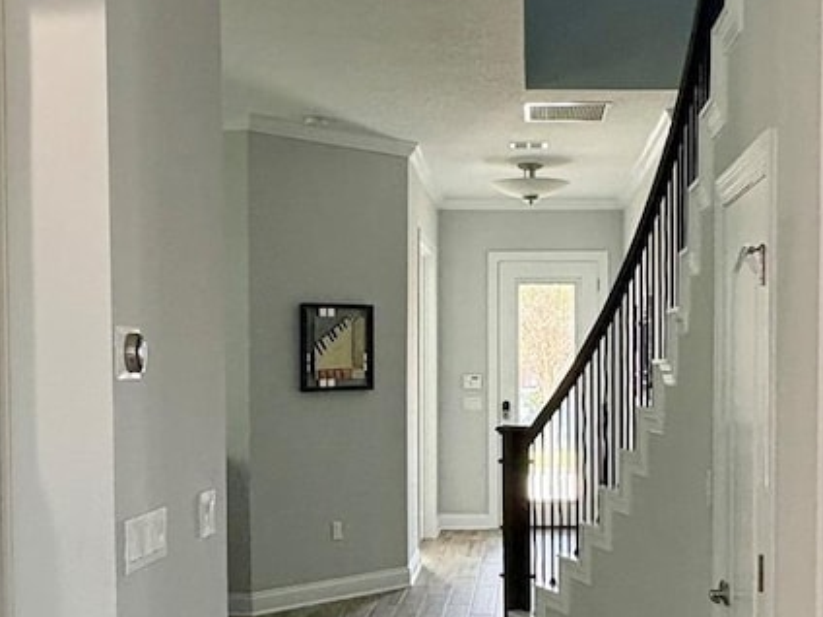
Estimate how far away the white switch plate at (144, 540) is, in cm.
258.4
